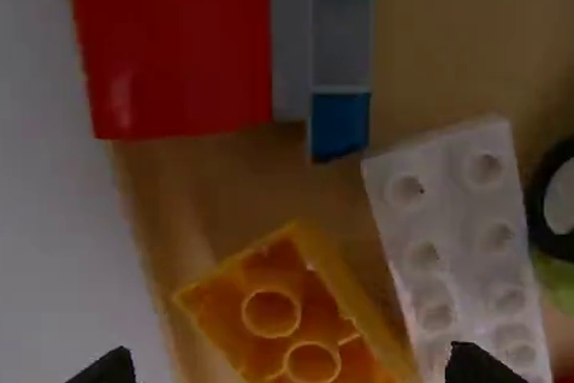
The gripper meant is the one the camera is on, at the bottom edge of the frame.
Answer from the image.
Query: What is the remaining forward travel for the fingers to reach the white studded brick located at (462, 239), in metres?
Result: 0.024m
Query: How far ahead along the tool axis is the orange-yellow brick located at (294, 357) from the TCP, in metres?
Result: 0.014m
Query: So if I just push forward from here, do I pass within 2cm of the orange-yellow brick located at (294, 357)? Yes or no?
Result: Yes
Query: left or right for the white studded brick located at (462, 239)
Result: Right
